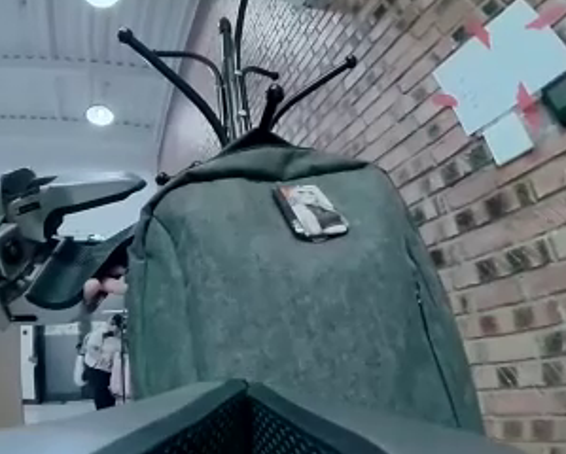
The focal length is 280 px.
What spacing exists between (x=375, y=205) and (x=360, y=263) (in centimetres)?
7.2

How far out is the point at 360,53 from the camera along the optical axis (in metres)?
0.915

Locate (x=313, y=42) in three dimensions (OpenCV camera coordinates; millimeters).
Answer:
(146, -810, 1151)

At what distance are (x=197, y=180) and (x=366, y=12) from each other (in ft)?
3.397

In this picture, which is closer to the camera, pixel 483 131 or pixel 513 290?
pixel 513 290

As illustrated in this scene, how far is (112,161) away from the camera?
16.778ft

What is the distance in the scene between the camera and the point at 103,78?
420.9 cm

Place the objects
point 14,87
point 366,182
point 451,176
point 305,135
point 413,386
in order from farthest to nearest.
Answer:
point 14,87 > point 305,135 > point 451,176 > point 366,182 > point 413,386

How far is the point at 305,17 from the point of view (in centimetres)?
119.4

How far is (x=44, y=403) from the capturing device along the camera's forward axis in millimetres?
3095

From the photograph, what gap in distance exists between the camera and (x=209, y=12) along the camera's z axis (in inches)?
110.56

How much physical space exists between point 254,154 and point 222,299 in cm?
15.1

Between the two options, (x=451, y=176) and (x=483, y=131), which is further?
(x=451, y=176)

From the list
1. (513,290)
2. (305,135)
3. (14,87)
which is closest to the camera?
(513,290)

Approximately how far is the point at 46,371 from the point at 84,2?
223.00 inches

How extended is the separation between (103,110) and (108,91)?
414 mm

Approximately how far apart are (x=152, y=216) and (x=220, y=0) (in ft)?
10.704

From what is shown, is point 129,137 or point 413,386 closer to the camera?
point 413,386

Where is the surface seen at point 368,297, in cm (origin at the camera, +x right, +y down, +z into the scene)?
(5.6, 4.6, 18.3)

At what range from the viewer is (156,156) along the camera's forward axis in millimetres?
5632

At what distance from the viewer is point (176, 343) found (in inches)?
6.15

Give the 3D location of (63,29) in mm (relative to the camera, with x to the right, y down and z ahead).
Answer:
(-3289, -3152, 3201)

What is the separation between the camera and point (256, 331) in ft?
0.510
